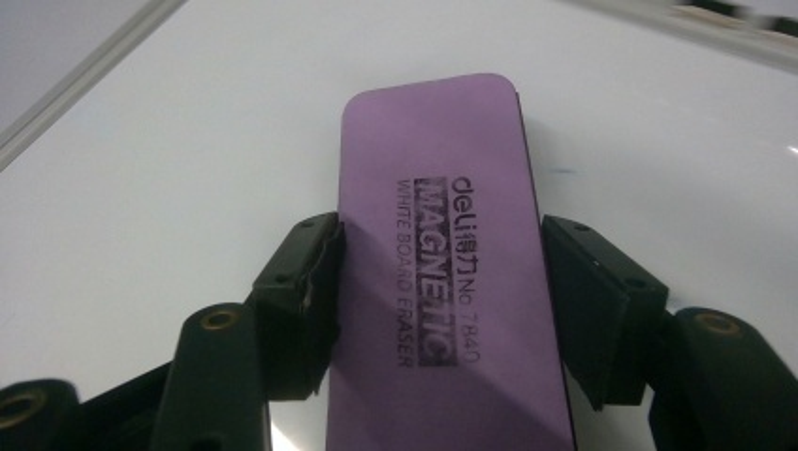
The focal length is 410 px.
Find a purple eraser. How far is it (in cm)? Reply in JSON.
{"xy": [446, 382], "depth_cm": 7.7}
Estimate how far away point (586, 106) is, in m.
0.140
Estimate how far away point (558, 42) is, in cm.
15.2
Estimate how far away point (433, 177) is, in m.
0.092
